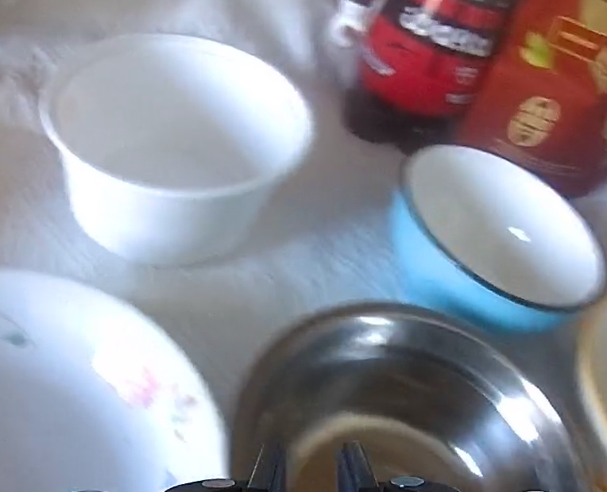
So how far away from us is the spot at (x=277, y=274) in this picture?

353 mm

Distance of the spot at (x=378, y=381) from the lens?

280 mm

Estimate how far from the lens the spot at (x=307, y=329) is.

251 mm

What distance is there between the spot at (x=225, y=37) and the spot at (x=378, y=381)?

293 mm

